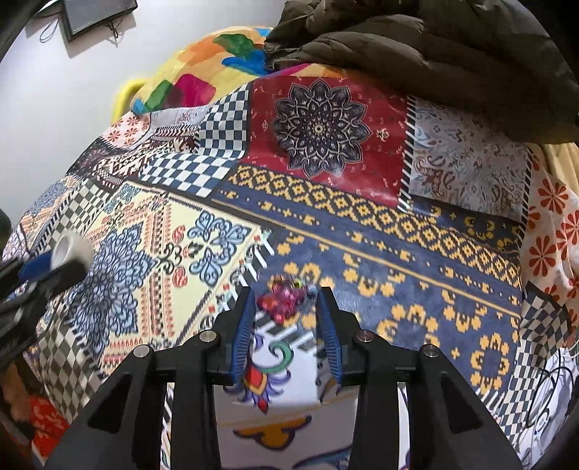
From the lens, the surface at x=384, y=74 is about 166 mm away.
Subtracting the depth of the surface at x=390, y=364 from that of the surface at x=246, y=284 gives 76 mm.
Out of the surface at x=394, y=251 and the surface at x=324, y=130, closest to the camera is the surface at x=394, y=251.
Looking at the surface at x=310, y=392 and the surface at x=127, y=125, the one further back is the surface at x=127, y=125.
